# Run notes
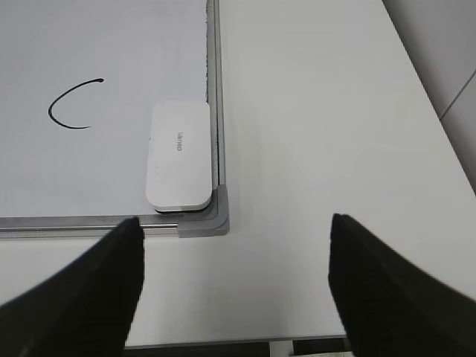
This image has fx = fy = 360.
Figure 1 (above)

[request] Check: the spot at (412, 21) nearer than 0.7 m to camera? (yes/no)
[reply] Yes.
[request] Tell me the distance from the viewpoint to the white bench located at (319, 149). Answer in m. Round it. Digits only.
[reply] 0.42
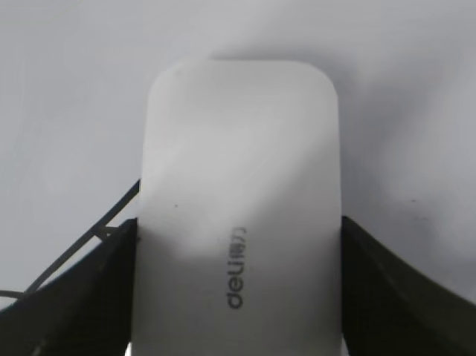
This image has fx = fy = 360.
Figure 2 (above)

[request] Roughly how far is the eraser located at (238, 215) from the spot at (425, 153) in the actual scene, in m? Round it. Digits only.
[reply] 0.10
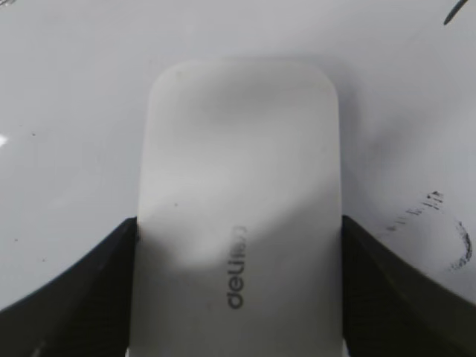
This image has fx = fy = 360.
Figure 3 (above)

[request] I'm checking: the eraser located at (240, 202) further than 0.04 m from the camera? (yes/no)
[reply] Yes.
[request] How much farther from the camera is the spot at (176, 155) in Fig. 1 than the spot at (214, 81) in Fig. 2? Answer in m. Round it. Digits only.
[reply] 0.24
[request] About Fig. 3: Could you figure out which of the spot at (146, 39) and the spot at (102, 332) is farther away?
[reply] spot at (146, 39)
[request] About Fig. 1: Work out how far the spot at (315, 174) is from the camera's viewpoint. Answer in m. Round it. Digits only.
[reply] 0.40
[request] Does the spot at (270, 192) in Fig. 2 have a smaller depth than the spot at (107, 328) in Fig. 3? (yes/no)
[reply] No.
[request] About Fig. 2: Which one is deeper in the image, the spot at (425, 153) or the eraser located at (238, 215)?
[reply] spot at (425, 153)
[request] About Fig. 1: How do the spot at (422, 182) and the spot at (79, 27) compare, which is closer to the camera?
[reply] spot at (422, 182)
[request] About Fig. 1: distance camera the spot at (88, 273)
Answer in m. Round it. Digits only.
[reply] 0.08
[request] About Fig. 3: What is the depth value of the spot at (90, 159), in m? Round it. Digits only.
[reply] 0.16
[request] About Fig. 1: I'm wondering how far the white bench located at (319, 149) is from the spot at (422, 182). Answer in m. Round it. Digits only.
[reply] 0.11
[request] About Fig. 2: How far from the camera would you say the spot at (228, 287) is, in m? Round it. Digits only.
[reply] 0.10
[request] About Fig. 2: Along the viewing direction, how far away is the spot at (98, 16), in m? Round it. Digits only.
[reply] 0.18
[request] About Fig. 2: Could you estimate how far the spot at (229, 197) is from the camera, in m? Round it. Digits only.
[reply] 0.11
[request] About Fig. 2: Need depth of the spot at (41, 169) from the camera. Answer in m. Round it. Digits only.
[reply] 0.17
